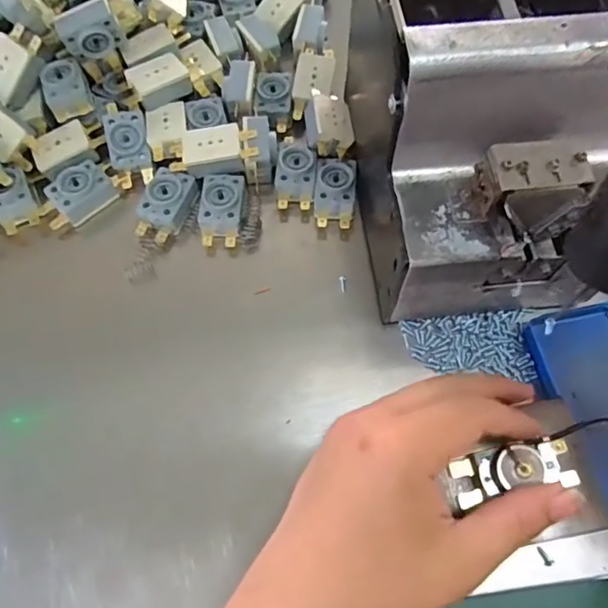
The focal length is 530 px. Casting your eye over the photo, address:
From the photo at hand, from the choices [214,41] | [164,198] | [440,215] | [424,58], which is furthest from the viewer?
[214,41]

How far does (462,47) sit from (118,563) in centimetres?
29.5

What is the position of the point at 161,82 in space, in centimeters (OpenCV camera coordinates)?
(-9.7, -15.1, 36.3)

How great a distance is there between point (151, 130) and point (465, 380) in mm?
257

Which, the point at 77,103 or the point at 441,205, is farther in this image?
the point at 77,103

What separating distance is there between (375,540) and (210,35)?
356 millimetres

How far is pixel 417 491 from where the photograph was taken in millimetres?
215

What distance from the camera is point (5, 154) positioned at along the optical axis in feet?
1.136

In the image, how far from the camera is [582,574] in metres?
0.266

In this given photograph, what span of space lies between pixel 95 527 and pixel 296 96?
29.8cm

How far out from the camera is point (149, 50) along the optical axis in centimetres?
37.4

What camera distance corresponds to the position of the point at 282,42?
408 millimetres

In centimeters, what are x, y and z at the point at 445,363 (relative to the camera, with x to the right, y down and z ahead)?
(8.2, 3.5, 30.9)

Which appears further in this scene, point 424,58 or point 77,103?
point 77,103

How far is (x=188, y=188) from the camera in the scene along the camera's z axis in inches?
13.68

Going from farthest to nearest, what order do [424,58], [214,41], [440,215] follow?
[214,41] > [440,215] > [424,58]

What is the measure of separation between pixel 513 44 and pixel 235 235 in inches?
7.56

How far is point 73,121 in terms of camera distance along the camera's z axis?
0.360m

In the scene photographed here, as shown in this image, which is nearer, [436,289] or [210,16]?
[436,289]

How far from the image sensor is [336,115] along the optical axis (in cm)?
35.7

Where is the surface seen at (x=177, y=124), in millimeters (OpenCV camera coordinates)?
(-86, -122, 361)

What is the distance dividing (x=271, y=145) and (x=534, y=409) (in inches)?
8.95

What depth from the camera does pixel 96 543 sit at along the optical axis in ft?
0.907
